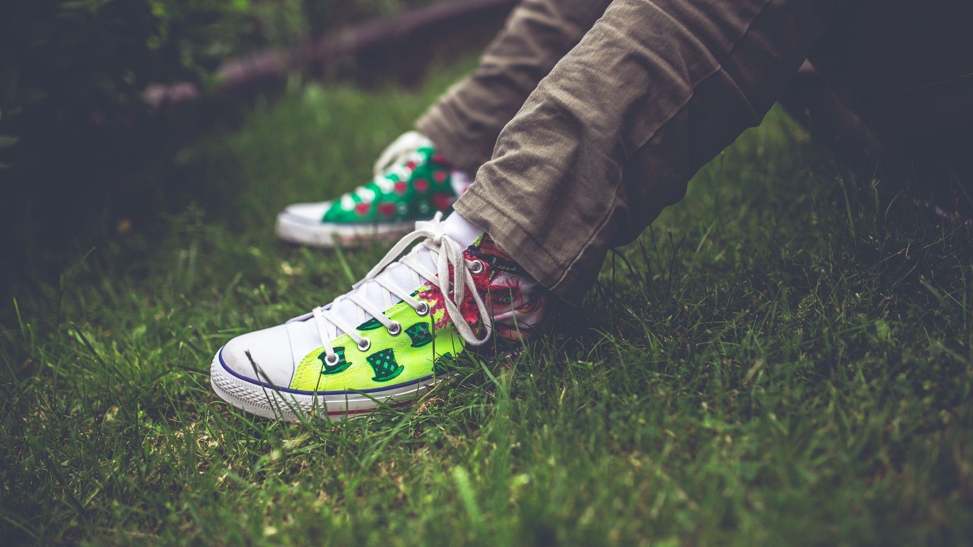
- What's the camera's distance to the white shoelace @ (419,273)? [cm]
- Depth: 63.1 centimeters.
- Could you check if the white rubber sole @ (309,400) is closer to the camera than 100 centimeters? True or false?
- true
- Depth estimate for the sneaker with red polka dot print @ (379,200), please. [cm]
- I'd estimate 89.5 centimeters.
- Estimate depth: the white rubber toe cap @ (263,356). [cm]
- The depth is 63.2 centimeters.
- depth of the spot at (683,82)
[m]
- It's roughly 0.566 meters from the lens.
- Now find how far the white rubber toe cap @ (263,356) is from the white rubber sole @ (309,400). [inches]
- The distance is about 2.0 inches.
